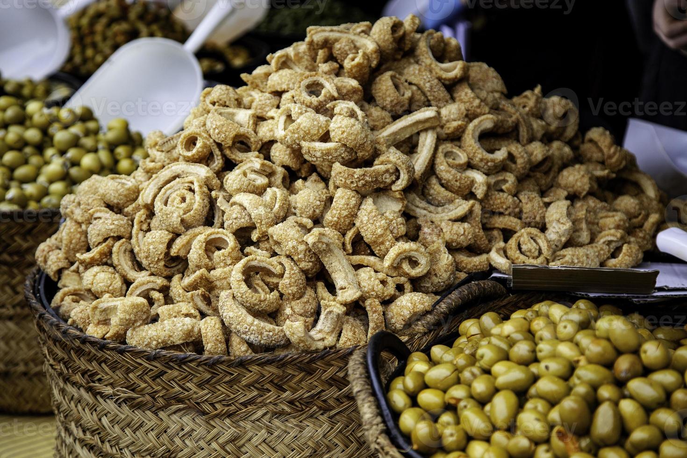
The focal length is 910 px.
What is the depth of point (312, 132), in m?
0.670
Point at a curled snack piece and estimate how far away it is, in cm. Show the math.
Location: (334, 262)
Opposite edges: (317, 228), (354, 300)
Size in the image = sqrt((354 - 317)^2 + (300 - 228)^2) = 81 px
True size: about 5.7 cm
Depth = focal length * true size / size in the image = 910 * 5.7 / 81 = 64.0 cm
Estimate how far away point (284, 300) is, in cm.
64.6
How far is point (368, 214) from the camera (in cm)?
66.1
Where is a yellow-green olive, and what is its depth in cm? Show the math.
Location: (606, 424)
Opposite edges: (604, 446), (609, 401)
Size in the image = sqrt((609 - 604)^2 + (446 - 401)^2) = 45 px
True size: about 2.5 cm
Depth = focal length * true size / size in the image = 910 * 2.5 / 45 = 50.6 cm
